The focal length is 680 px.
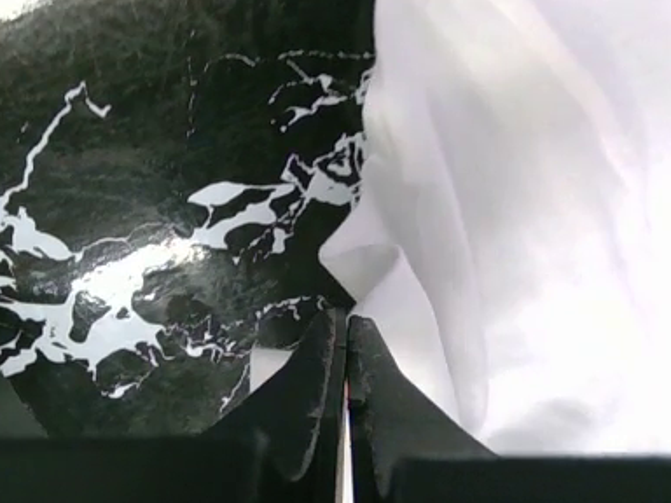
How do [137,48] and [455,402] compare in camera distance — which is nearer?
[137,48]

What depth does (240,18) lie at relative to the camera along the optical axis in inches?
7.31

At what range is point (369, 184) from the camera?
0.204 m

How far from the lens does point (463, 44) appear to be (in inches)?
7.55

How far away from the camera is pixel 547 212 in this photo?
0.693 ft

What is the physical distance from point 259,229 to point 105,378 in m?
0.068

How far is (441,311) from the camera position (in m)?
0.213

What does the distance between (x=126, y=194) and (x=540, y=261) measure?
0.422 ft

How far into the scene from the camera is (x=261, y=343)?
0.714 feet

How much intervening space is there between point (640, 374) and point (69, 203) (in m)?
0.196

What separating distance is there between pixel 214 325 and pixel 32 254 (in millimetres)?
57

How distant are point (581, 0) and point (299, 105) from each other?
0.282 ft

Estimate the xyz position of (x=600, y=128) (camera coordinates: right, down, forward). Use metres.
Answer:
(0.081, -0.038, 0.204)

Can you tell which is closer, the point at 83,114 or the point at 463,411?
the point at 83,114

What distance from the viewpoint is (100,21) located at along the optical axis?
7.17 inches

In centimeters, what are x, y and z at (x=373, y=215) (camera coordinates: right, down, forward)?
(1.1, -1.1, 20.6)

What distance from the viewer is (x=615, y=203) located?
21.3 cm

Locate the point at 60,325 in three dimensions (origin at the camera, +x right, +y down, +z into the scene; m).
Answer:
(-0.083, 0.022, 0.208)

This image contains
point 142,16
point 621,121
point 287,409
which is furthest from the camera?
point 621,121

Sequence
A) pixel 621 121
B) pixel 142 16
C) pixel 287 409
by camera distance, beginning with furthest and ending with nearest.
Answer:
pixel 621 121
pixel 142 16
pixel 287 409

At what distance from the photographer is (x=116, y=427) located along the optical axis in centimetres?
22.1

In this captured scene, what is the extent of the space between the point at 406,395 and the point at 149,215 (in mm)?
124

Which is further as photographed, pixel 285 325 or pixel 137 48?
pixel 285 325
